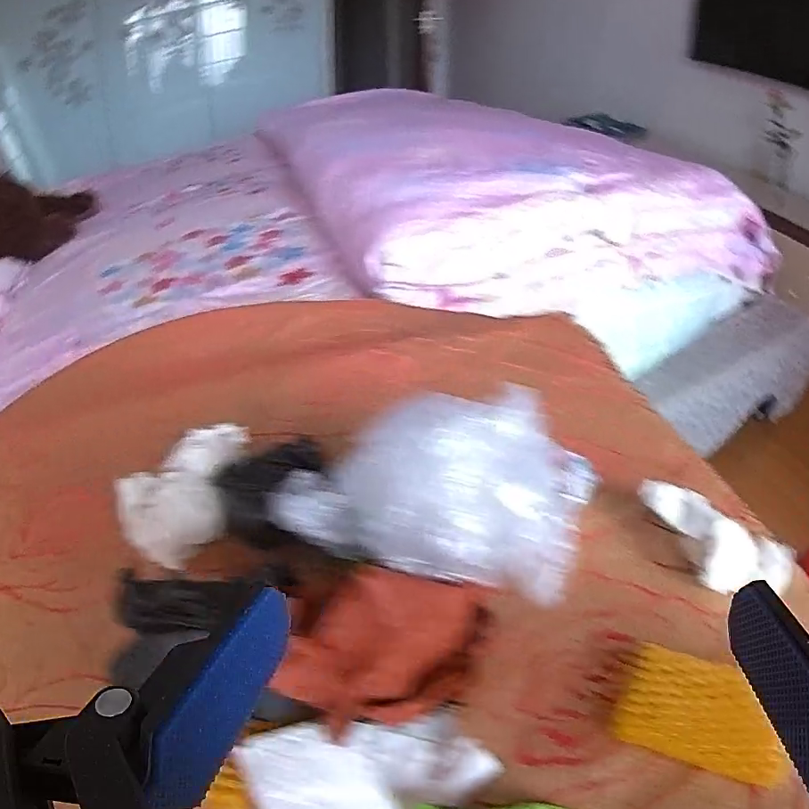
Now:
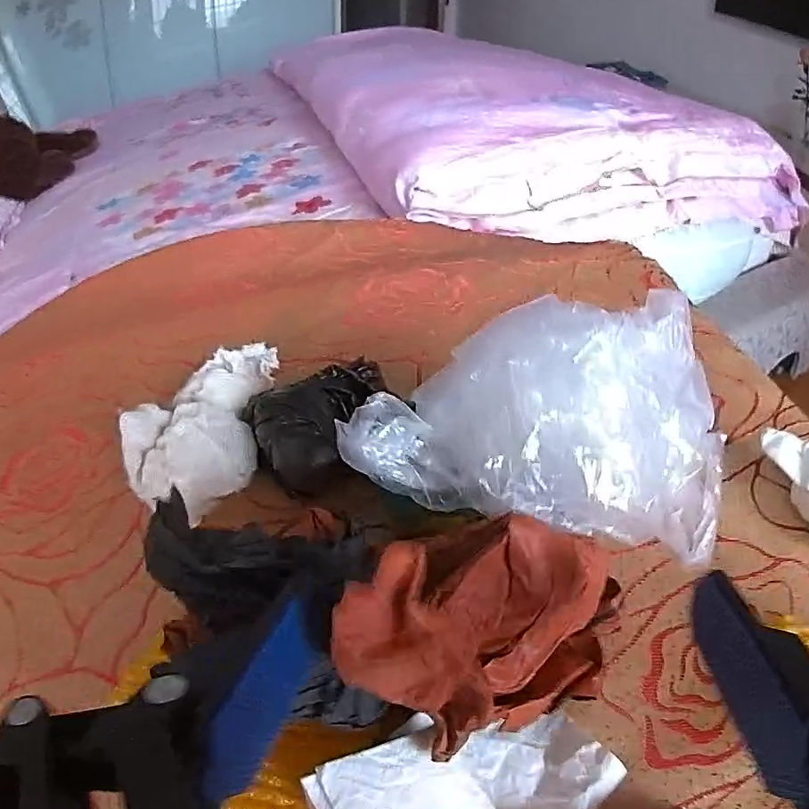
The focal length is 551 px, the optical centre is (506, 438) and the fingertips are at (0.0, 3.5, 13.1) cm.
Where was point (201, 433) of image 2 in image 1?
[183, 495]
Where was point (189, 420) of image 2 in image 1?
[173, 485]
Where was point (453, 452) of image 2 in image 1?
[358, 516]
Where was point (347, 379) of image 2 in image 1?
[290, 454]
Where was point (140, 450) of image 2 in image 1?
[134, 508]
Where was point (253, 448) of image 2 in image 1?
[226, 507]
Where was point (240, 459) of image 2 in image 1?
[216, 516]
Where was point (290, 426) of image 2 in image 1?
[247, 492]
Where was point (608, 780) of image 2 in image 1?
[484, 772]
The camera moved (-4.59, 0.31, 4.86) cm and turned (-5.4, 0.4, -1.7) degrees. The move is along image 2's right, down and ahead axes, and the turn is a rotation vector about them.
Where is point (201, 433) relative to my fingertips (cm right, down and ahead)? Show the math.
Same point in image 1: (183, 495)
Lens distortion: too large to triangulate
Depth by eye: about 17.6 cm
Right of the camera: about -10.9 cm
Down from the camera: about -0.2 cm
From the fingertips = (right, down, depth) - fingertips = (-10.9, -0.2, 17.6) - (0.0, 3.5, 13.1) = (-10.9, -3.7, 4.5) cm
Would closing now pinch that exact spot? no
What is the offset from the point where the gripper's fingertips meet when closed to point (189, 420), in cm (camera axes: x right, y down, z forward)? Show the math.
Same point in image 1: (173, 485)
Lens distortion: too large to triangulate
Depth by eye: about 17.7 cm
Right of the camera: about -11.6 cm
Down from the camera: about -0.7 cm
From the fingertips = (right, down, depth) - fingertips = (-11.6, -0.7, 17.7) - (0.0, 3.5, 13.1) = (-11.6, -4.2, 4.6) cm
Would closing now pinch that exact spot? no
